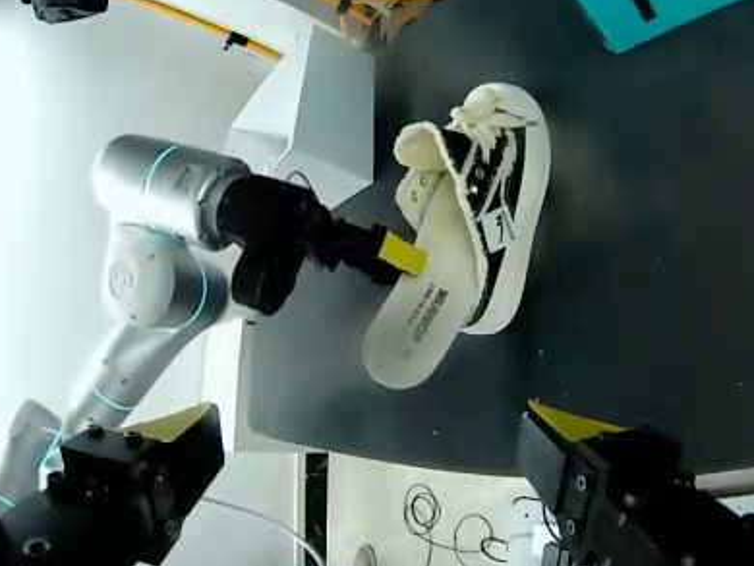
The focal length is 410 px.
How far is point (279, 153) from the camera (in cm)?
90.5
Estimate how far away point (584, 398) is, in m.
0.286
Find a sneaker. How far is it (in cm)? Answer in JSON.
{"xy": [493, 147], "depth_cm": 33.9}
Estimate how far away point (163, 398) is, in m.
1.424
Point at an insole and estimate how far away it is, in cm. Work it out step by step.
Position in the image: (420, 319)
Edges: (407, 276), (473, 308)
Apparent span = √((473 − 407)² + (308 − 276)²) = 73 px
Actual span ≈ 6.1 cm
Distance = focal length × actual span / apparent span = 410 × 6.1 / 73 = 34.3 cm
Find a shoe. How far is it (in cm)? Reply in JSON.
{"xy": [364, 561], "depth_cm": 138.7}
